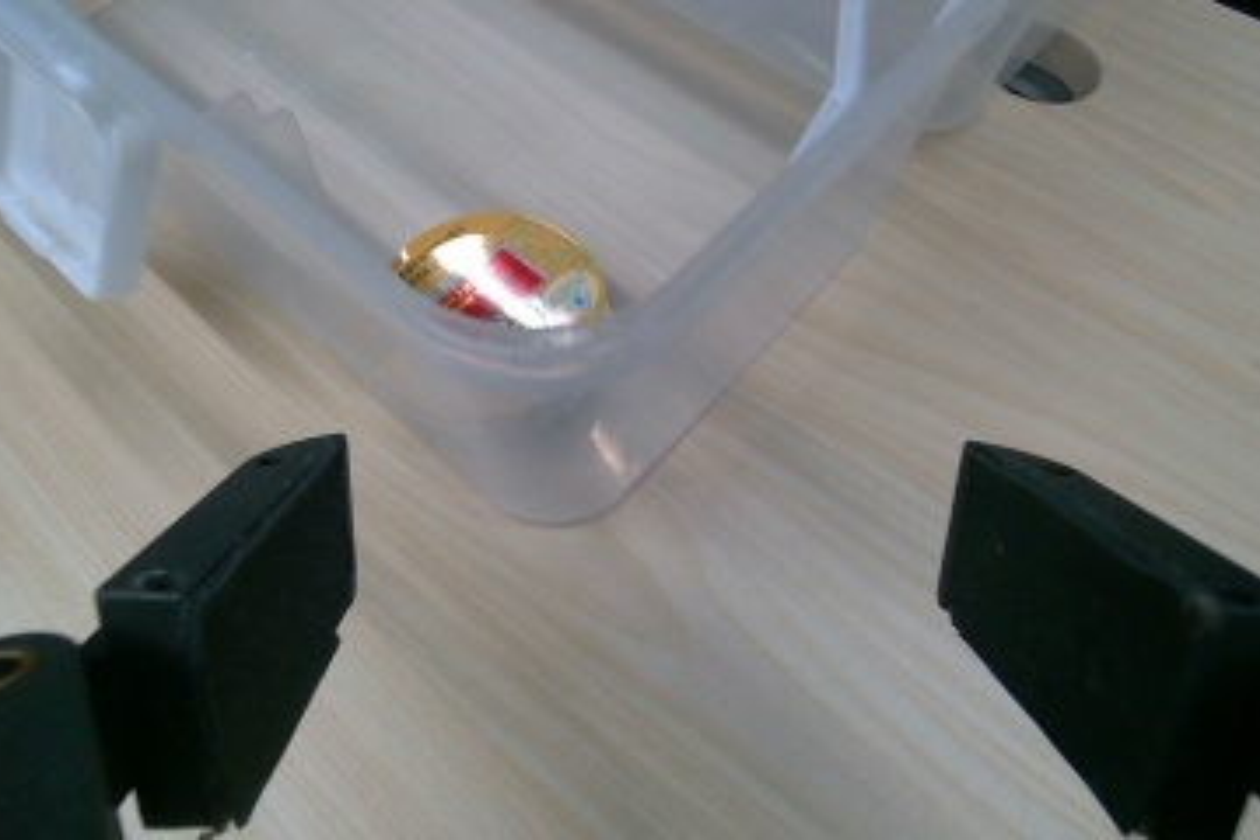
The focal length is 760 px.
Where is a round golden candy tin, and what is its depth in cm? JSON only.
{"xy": [498, 267], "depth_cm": 23.3}
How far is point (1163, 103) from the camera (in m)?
0.299
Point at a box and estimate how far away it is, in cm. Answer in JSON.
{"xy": [729, 127], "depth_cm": 29.1}
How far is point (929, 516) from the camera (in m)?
0.222
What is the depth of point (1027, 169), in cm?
28.3
